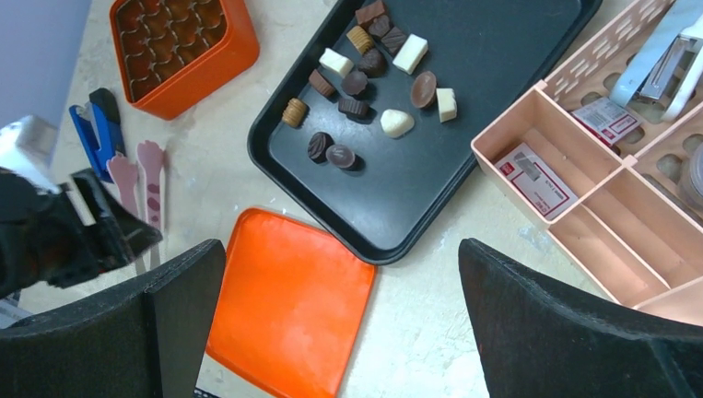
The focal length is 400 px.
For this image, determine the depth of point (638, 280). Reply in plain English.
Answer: Point (638, 280) lies at roughly 318 millimeters from the camera.
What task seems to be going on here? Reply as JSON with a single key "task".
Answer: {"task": "picking up or sorting chocolates from a tray"}
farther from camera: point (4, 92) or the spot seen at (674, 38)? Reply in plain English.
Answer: Between the spot seen at (674, 38) and point (4, 92), the one that lies farther from the camera is point (4, 92).
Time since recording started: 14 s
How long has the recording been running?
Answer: 14 seconds
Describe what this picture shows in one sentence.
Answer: A gripper is held above a pale work surface with a dark tray of assorted chocolates, an orange board, an orange container, a pink divided organizer and a few tools.
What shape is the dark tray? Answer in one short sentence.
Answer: It is a rectangle with rounded corners.
